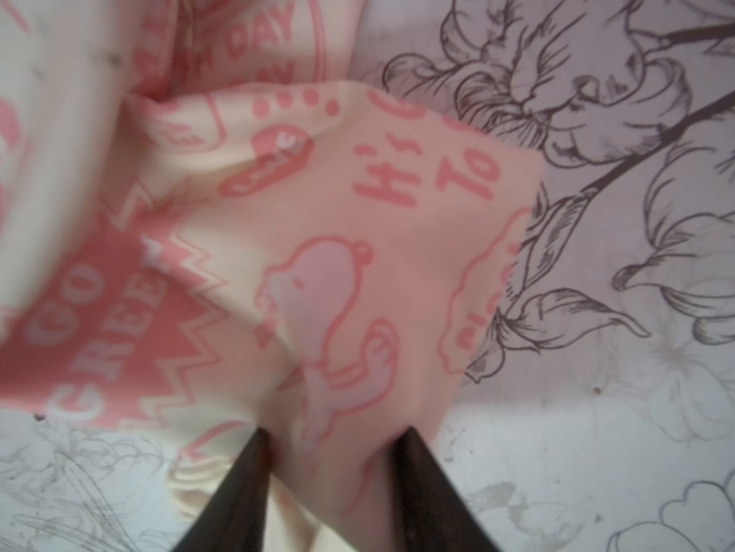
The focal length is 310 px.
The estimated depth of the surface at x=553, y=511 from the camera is 11.6cm.
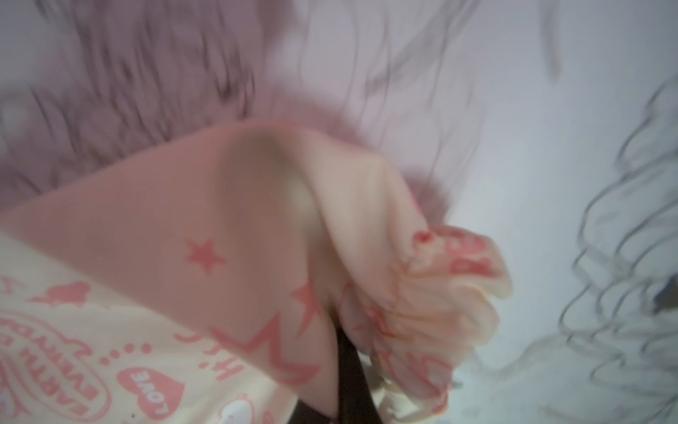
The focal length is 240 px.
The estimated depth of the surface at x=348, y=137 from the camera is 6.8cm.
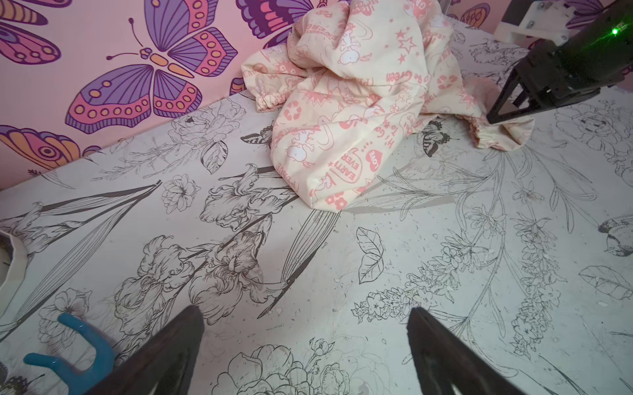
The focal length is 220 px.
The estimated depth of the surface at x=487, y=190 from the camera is 30.0cm.
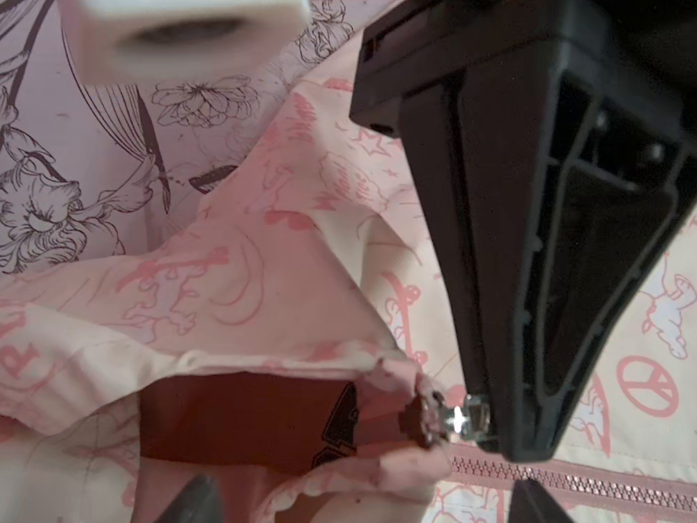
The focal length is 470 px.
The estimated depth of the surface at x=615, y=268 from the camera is 10.8cm.
